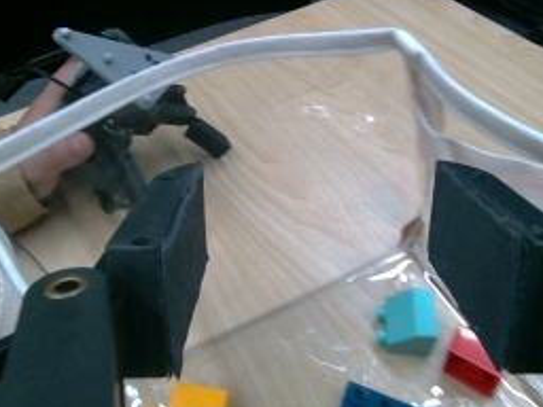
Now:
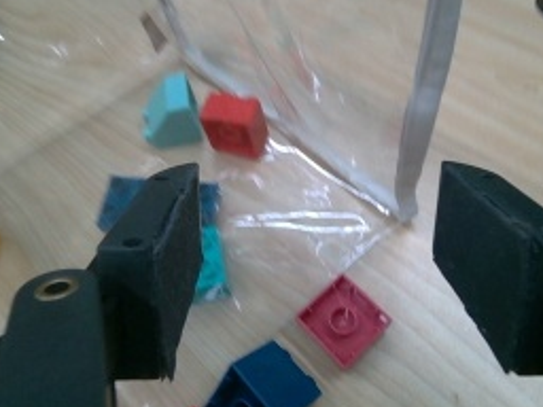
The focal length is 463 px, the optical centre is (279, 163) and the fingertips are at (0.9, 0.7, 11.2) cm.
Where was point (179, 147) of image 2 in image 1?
[406, 355]
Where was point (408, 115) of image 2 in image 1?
out of view
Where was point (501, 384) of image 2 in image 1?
out of view
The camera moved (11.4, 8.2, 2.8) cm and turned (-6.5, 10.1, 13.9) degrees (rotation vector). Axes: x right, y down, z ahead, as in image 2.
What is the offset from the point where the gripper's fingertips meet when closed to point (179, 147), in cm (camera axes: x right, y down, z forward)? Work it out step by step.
Match in image 1: (406, 355)
Lens distortion: small
Corrected for the turn = (406, 355) rotated by (6.5, -10.1, -13.9) degrees = (352, 267)
Shift in x = 352 - 179 = 173 px
Pixels from centre = 352 - 279 = 73 px
Depth = (focal length * move right - pixels from centre * move ahead) / shift = (463 * 11.4 - 73 * 2.8) / 173 = (5278.2 - 204.4) / 173 = 5073.8 / 173 = 29.3 cm
Right of the camera = (x - centre x) * depth / focal length = (179 - 279) * 29.3 / 463 = -6.3 cm
Down from the camera = (y - centre y) * depth / focal length = (147 - 163) * 29.3 / 463 = -1.0 cm
Offset = (right, down, depth) - fingertips = (-6.3, -1.0, 29.3) - (0.9, 0.7, 11.2) = (-7.2, -1.7, 18.1) cm
Would closing now pinch that exact spot? no
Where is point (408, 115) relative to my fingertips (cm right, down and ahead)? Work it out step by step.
Match in image 1: out of view, so can't triangulate
Depth: about 17.1 cm
Right of the camera = (x - centre x) * depth / focal length = (408 - 279) * 17.1 / 463 = 4.8 cm
Down from the camera = (y - centre y) * depth / focal length = (115 - 163) * 17.1 / 463 = -1.8 cm
Offset = (right, down, depth) - fingertips = (4.8, -1.8, 17.1) - (0.9, 0.7, 11.2) = (3.9, -2.5, 5.9) cm
Would closing now pinch that exact spot? no
